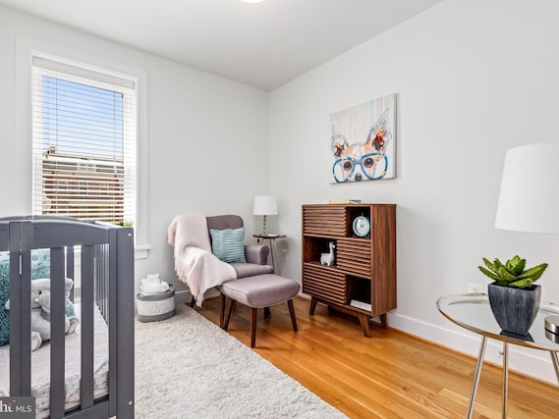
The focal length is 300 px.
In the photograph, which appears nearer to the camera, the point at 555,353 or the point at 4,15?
the point at 555,353

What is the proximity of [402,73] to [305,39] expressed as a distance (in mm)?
909

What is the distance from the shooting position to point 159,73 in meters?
3.00

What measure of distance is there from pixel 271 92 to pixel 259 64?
2.26ft

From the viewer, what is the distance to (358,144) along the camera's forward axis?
107 inches

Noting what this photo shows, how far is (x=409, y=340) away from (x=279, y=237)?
1.60 metres

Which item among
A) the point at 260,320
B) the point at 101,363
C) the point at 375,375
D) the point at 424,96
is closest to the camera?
the point at 101,363

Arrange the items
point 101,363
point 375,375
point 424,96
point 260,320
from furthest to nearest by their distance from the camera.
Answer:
point 260,320
point 424,96
point 375,375
point 101,363

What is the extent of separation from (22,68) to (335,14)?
245 cm

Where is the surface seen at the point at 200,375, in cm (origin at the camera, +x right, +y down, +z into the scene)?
(-46, 98, 177)

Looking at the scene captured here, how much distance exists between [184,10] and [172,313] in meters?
2.50

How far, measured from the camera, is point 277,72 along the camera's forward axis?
330cm

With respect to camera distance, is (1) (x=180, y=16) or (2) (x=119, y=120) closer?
(1) (x=180, y=16)

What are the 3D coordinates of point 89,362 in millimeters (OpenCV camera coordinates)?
(-640, 518, 1017)

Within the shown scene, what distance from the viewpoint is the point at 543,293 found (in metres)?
1.72

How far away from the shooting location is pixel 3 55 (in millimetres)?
2264

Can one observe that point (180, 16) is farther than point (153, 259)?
No

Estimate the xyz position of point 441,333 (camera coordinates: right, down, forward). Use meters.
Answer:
(1.18, 0.90, 2.17)

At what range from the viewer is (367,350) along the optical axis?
210 centimetres

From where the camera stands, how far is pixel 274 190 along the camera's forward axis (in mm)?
3737

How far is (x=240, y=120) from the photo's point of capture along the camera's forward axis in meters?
3.59

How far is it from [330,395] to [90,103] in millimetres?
2975

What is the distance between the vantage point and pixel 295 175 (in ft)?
11.2
